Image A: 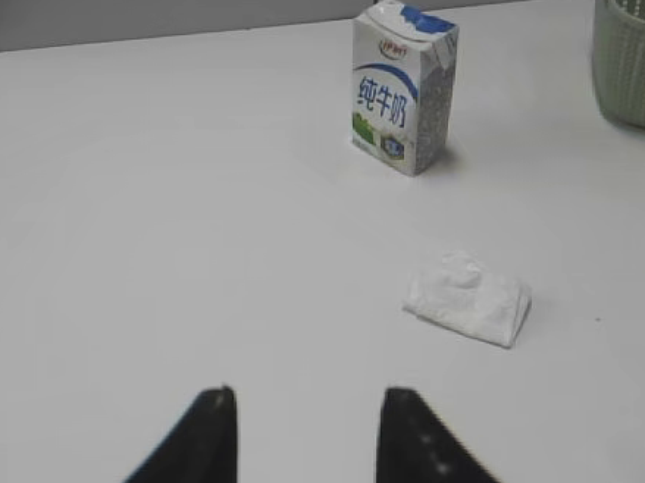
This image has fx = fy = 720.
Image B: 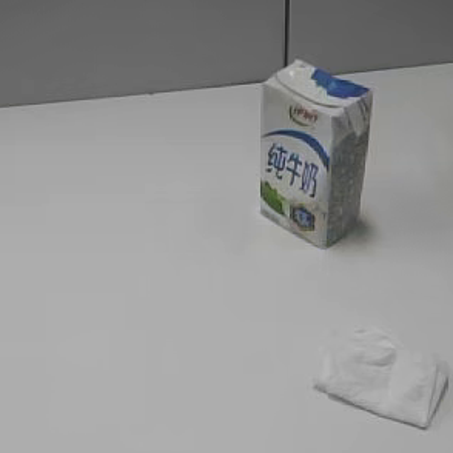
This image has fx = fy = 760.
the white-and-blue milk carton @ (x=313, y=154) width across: 6.7 cm.
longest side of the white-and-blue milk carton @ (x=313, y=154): 10.9 cm.
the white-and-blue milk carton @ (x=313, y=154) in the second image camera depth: 46.4 cm.
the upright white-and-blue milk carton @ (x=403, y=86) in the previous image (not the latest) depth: 46.3 cm.
